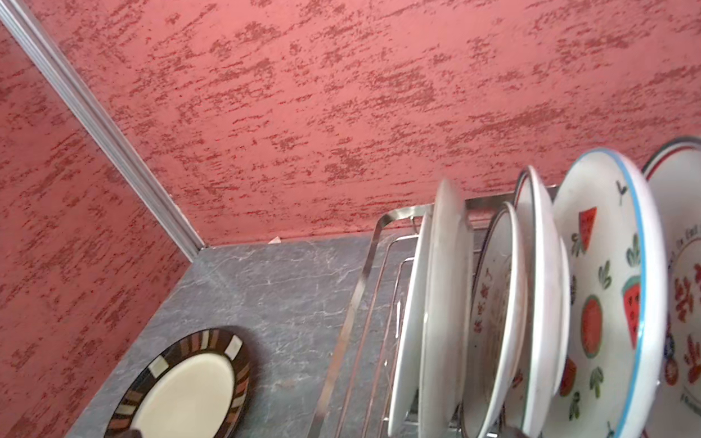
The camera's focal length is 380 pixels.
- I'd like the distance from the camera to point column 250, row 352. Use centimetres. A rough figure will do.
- 52 cm
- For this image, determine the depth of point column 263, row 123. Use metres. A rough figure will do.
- 0.57 m
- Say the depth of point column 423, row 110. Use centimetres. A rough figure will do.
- 49 cm
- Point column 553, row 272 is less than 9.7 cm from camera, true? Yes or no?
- no
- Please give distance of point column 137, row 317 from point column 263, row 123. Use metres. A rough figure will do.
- 0.45 m
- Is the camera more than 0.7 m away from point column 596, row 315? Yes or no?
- no
